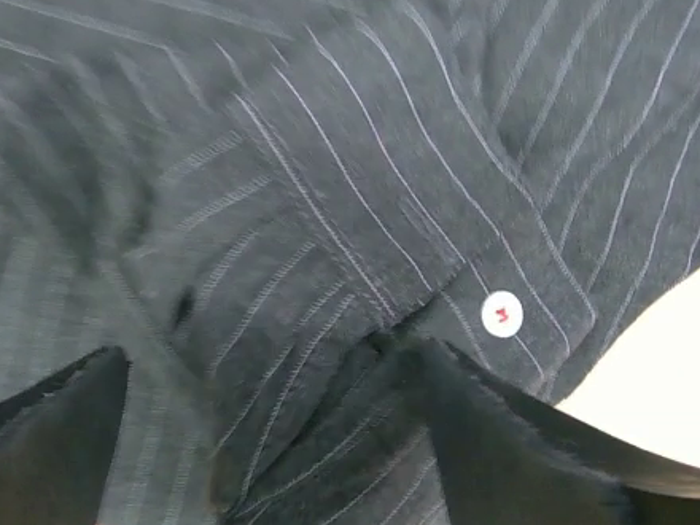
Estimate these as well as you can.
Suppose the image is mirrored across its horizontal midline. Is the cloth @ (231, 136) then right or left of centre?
Left.
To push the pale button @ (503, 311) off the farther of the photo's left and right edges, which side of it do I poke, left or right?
Right.
